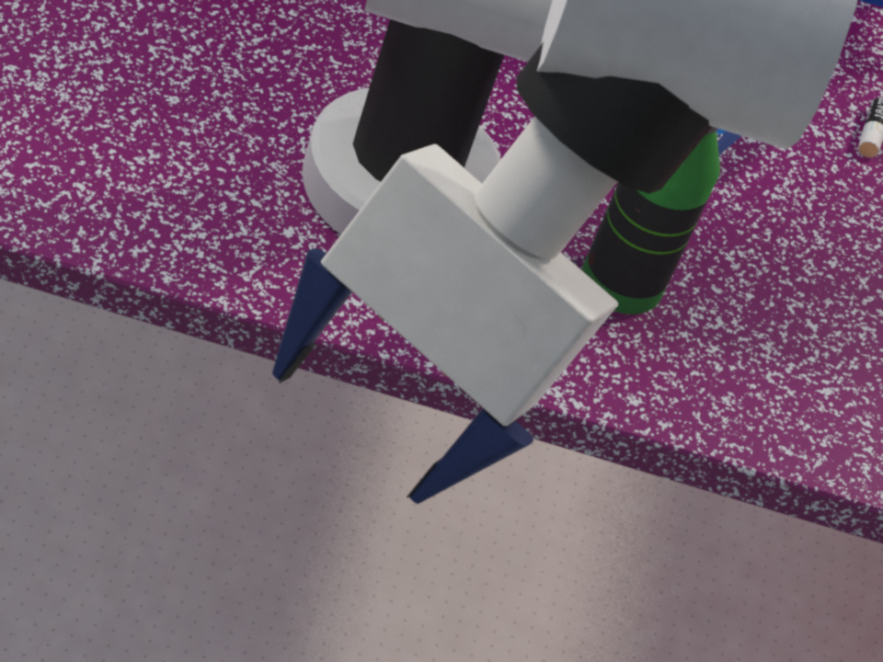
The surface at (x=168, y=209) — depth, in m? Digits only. 1.44
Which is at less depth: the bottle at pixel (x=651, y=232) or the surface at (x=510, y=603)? bottle at pixel (x=651, y=232)
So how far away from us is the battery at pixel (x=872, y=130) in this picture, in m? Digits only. 1.62
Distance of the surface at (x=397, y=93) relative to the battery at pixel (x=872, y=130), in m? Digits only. 0.39
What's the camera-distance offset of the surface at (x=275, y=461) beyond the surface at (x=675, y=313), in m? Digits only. 0.84
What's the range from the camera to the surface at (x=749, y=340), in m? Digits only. 1.48
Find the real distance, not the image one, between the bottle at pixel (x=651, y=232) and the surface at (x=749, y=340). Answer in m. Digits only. 0.11
